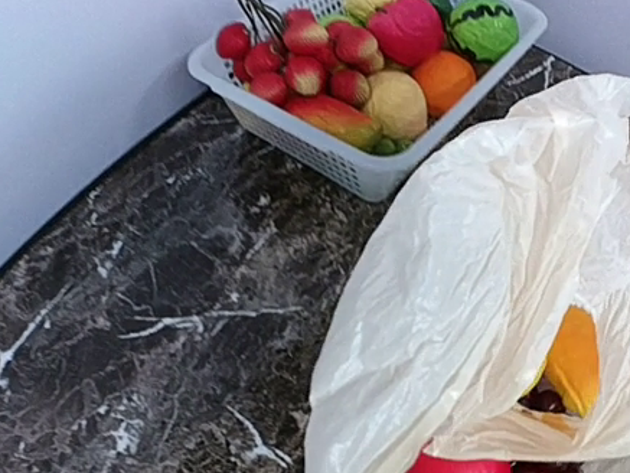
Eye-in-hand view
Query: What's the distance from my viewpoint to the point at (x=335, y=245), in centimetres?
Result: 46.2 cm
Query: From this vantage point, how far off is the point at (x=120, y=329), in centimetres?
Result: 42.6 cm
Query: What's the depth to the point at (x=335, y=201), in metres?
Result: 0.491 m
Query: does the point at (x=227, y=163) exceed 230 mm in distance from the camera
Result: yes
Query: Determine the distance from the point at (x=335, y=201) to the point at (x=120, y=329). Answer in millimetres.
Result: 241 mm
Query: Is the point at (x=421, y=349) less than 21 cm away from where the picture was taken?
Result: yes
